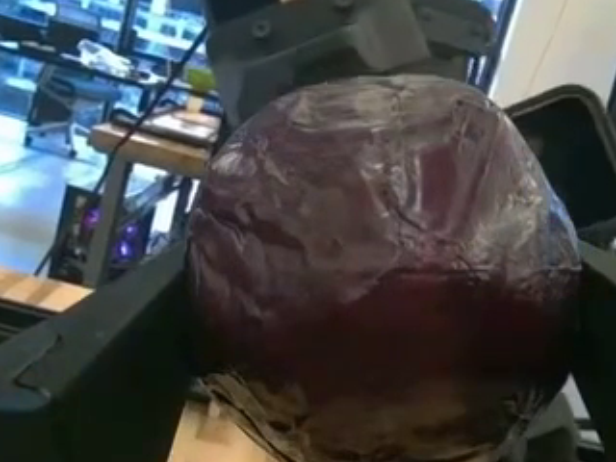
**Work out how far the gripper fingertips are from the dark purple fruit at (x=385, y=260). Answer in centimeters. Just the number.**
3

